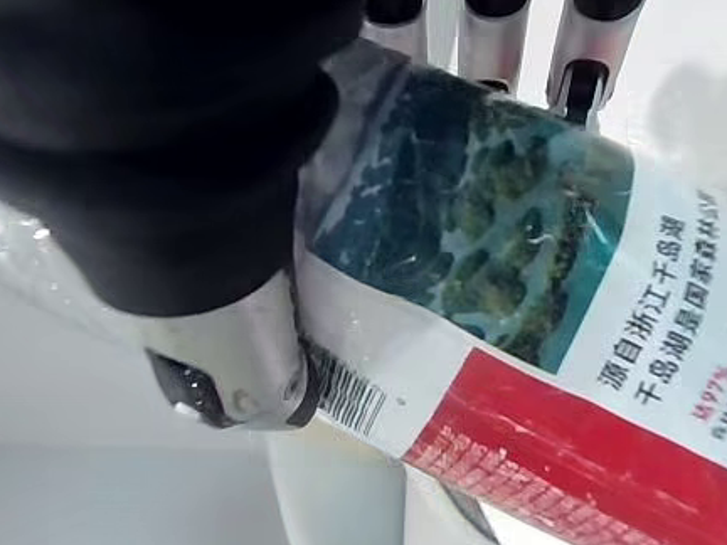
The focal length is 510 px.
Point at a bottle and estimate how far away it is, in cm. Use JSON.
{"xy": [559, 327], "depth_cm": 7.2}
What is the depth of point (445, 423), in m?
0.08
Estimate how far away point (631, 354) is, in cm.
7.2
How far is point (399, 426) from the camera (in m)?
0.08
